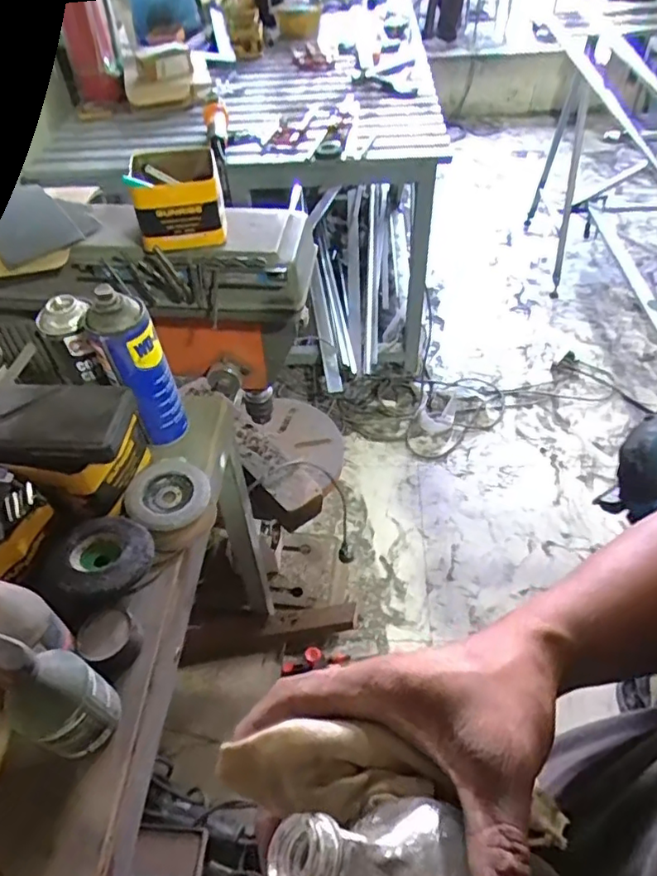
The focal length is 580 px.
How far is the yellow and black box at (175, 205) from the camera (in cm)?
82.3
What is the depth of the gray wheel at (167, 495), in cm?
65.1
